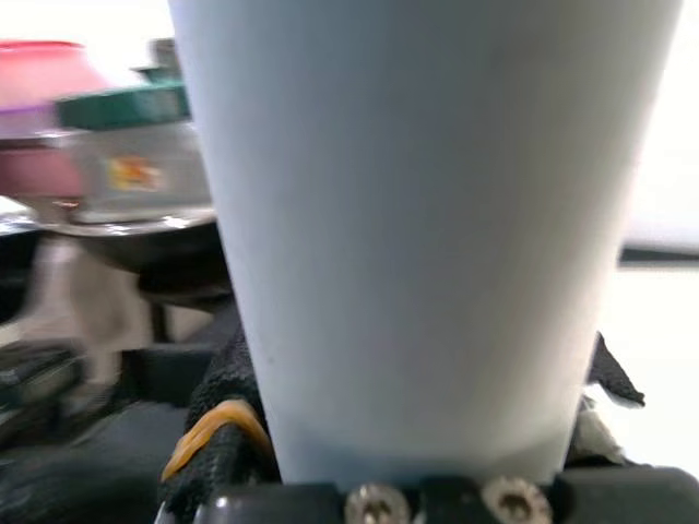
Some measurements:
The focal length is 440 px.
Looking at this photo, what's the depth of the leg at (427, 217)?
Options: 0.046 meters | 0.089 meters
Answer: 0.046 meters
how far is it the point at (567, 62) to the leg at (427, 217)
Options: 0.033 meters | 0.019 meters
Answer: 0.019 meters
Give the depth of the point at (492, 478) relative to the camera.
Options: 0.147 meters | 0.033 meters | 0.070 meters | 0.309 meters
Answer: 0.070 meters
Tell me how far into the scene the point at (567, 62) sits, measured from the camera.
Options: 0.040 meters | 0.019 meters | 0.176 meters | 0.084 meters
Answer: 0.040 meters
